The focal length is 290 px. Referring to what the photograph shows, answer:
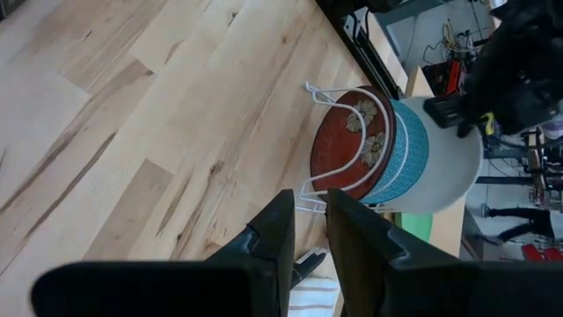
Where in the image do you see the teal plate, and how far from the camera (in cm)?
[409,144], 49.8 cm

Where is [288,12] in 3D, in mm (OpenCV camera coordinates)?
(17, -291, 572)

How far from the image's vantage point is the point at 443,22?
346.7 cm

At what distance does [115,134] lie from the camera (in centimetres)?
34.3

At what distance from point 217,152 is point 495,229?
5.01 meters

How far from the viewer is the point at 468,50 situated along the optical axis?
3619 millimetres

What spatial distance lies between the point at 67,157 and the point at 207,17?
28.0 centimetres

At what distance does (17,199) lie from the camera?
0.916 ft

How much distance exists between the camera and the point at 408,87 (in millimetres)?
993

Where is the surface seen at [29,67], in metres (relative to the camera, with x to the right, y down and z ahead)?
(-0.257, -0.093, 0.291)

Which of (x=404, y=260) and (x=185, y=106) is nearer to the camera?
(x=404, y=260)

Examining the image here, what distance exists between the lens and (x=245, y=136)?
48.0 centimetres

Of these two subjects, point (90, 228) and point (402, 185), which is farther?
point (402, 185)

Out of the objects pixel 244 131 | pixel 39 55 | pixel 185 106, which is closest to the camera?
pixel 39 55

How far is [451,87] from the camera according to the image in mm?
2596

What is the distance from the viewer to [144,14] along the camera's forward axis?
374mm

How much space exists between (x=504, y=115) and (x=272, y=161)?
358mm

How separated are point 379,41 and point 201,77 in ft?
2.01
